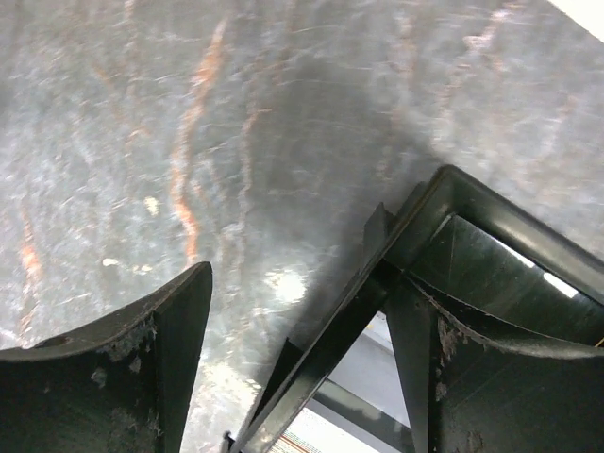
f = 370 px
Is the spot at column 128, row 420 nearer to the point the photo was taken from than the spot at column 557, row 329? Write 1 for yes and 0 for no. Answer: 1
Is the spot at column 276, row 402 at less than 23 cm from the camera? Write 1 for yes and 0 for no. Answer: 1
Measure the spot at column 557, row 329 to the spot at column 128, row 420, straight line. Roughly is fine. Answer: 17 cm
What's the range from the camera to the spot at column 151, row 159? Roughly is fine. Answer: 20 cm
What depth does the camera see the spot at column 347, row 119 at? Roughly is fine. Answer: 17 cm
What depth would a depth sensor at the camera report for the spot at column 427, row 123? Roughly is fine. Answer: 17 cm
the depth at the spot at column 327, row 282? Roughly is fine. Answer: 19 cm
